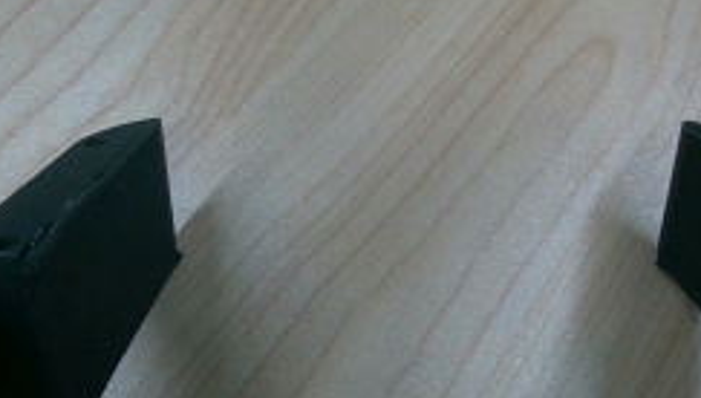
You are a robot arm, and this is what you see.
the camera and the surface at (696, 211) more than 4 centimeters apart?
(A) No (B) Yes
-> B
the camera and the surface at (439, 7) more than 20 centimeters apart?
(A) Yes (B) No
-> B
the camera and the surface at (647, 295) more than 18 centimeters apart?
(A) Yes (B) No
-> B
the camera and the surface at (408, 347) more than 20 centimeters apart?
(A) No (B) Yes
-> A
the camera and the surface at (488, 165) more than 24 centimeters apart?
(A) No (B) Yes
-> A
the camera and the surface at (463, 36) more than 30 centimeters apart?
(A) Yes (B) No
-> B
